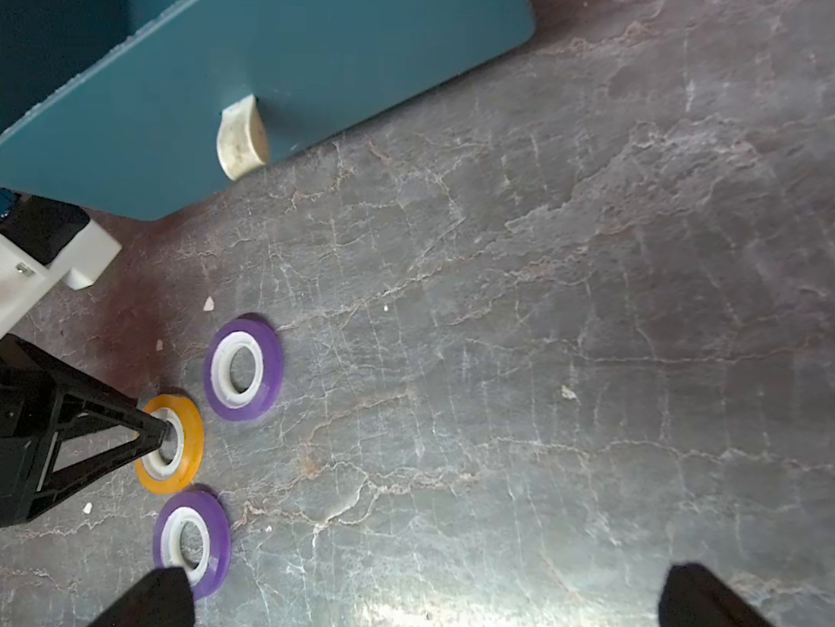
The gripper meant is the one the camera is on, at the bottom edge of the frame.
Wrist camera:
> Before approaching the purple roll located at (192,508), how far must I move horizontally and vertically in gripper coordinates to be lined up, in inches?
5.1 inches left, 5.3 inches down
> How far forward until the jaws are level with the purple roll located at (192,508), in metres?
About 0.146 metres
